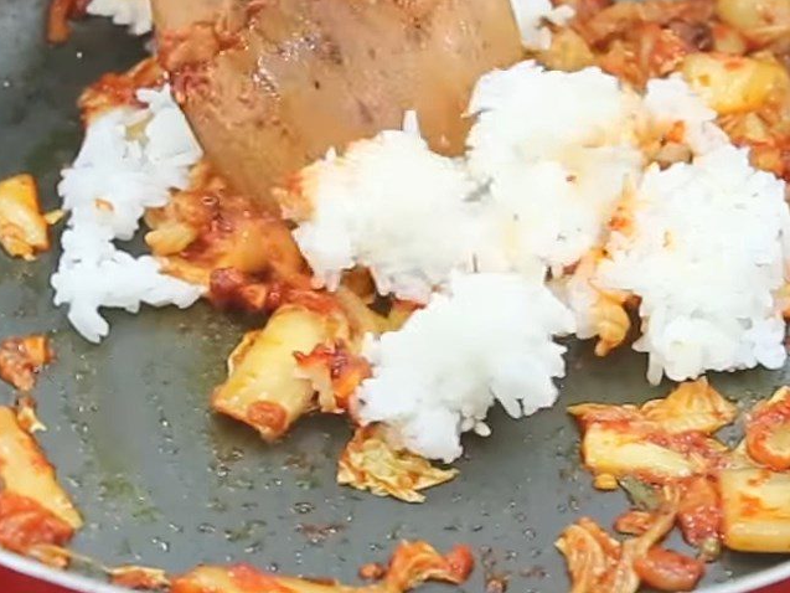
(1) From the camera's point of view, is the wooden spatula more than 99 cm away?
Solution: no
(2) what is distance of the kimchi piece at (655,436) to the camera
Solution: 43.8 cm
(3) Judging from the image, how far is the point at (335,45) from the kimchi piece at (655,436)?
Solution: 9.5 cm
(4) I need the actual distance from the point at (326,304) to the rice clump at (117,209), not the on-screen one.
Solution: 5.0 cm
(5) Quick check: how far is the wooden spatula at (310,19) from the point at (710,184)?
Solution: 8.2 cm
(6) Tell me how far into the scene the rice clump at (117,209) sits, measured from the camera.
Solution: 48.1 cm
